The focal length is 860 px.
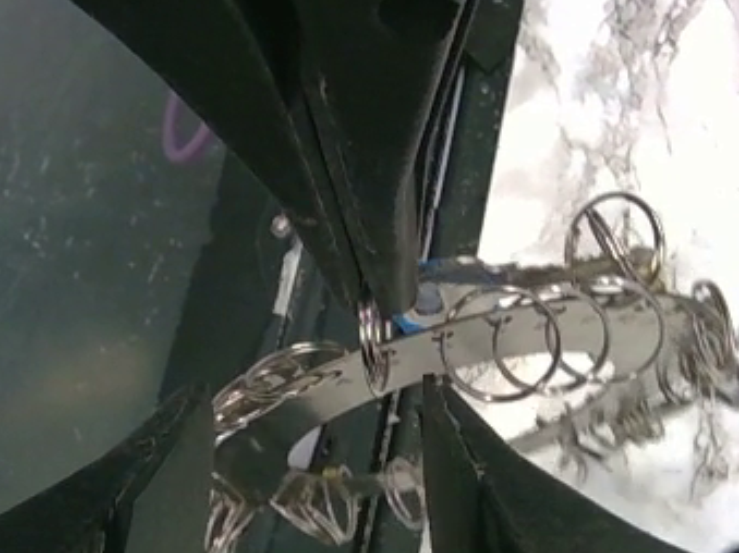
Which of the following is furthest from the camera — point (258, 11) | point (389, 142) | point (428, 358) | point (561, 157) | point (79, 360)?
point (79, 360)

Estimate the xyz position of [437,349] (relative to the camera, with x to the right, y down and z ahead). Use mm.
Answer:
(12, 14, 160)

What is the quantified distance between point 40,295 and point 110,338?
6.5cm

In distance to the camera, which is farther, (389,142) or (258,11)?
(389,142)

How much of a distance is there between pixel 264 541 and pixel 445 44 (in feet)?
1.12

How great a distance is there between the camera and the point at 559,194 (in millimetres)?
408

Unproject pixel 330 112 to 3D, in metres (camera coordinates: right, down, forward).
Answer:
(-0.005, -0.020, 0.103)

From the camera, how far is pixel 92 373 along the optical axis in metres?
0.46

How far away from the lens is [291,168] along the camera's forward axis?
114 mm

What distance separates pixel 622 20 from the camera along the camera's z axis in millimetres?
433

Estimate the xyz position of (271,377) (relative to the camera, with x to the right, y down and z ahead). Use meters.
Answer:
(-0.020, 0.020, 0.170)

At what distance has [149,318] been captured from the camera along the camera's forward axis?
0.46 m

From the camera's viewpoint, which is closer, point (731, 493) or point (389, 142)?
point (389, 142)

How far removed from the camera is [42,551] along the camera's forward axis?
0.261 feet

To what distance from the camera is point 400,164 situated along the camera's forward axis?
11.1 cm

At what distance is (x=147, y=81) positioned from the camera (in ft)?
1.76

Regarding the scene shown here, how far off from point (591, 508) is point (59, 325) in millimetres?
442

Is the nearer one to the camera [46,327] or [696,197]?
[696,197]

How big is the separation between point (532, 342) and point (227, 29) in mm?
99

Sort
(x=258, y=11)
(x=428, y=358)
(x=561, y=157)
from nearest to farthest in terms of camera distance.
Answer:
(x=258, y=11)
(x=428, y=358)
(x=561, y=157)

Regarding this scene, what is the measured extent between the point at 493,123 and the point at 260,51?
364 mm

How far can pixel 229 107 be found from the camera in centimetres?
10.3

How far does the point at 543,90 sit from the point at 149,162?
0.765 ft
